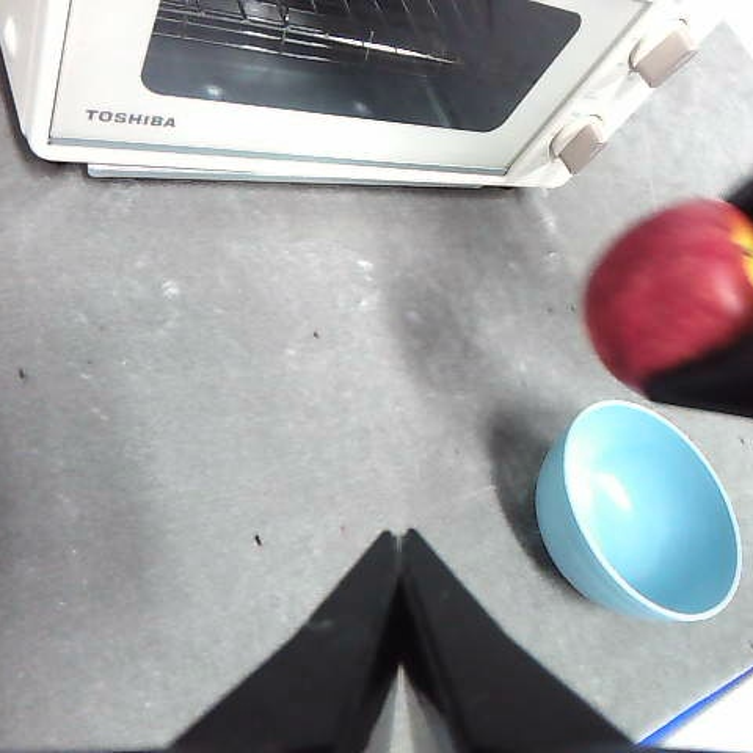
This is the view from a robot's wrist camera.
Q1. How about the blue bowl at (639, 510), does it exceed 0.06 m across? True or false?
A1. True

Q2. Along the viewing direction, how far away is the apple at (681, 289) (m)? Reply in plain English.
A2. It's 0.255 m away.

Q3. What's the range from the camera to the blue bowl at (639, 510) (m)? Reply in plain English.
A3. Around 0.431 m.

